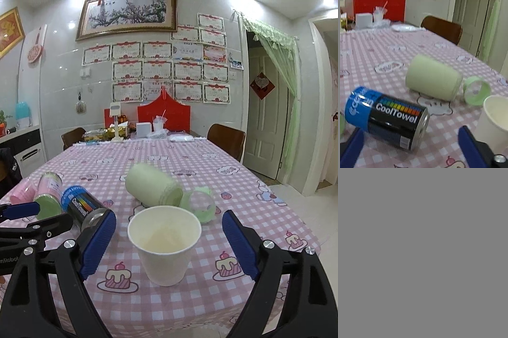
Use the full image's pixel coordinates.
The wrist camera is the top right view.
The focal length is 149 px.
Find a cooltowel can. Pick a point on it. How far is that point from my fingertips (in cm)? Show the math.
Where the fingertips would meet: at (410, 128), depth ≈ 13.1 cm
Cooltowel can: at (387, 117), depth ≈ 18.2 cm
Ahead = object depth - fingertip depth = 18.2 - 13.1 = 5.1 cm
Right of the fingertips ≈ -2.9 cm
Down from the fingertips ≈ 0.0 cm
Straight-line distance = √(ahead² + right² + down²) = √(5.1² + (-2.9)² + 0.0²) = 5.9 cm
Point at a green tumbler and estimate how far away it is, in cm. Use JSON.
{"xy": [433, 79], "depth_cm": 28.0}
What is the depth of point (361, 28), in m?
0.811
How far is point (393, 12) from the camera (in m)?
1.070
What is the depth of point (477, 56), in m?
2.231
